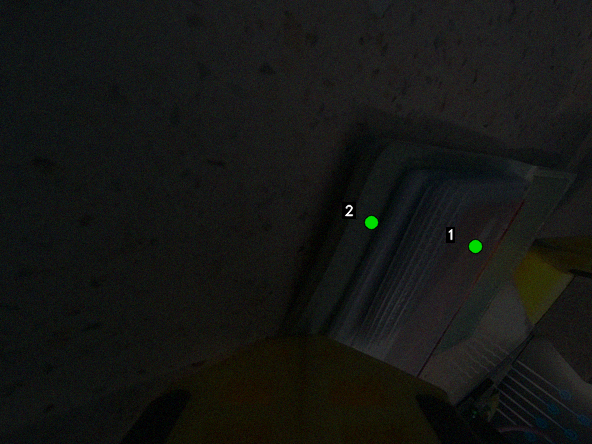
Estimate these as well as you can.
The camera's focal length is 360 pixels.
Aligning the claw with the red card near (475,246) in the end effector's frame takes 5.1cm to the right and 1.8cm up.
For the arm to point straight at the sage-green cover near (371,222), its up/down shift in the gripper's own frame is 3.5cm up.
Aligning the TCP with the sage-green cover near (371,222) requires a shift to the right.
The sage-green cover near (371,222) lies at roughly 8.2cm from the camera.
